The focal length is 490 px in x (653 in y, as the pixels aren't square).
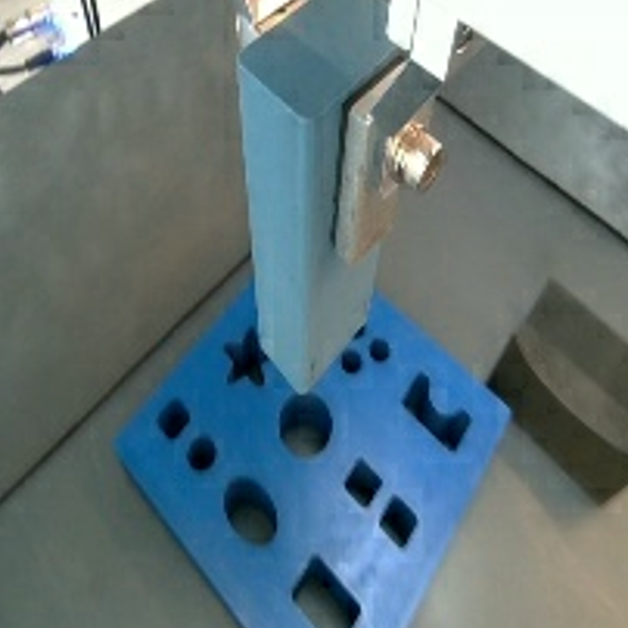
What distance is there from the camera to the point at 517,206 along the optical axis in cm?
56.9

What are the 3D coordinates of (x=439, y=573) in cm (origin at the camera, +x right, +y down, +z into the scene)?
(9.9, 15.4, 39.5)

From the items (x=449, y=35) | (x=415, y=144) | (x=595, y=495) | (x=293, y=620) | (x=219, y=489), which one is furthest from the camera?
(x=595, y=495)

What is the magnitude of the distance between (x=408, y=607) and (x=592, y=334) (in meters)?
0.27

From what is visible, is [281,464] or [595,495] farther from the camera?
[595,495]

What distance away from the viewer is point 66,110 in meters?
0.38

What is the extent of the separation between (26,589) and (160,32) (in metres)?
0.36

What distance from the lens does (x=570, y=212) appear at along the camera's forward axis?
569mm

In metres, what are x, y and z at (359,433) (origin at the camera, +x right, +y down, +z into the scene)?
(0.035, 0.070, 0.388)

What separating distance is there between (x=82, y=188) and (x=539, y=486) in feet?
1.42

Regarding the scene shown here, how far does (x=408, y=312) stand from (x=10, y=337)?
14.17 inches

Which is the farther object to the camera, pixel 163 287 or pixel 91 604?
pixel 163 287

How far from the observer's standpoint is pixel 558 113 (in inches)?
22.57

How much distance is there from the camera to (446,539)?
1.173ft

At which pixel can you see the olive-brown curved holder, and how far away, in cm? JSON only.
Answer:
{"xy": [586, 393], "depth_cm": 46.2}

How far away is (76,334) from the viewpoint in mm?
411

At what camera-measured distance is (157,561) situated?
1.264 ft

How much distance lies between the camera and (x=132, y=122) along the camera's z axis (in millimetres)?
417
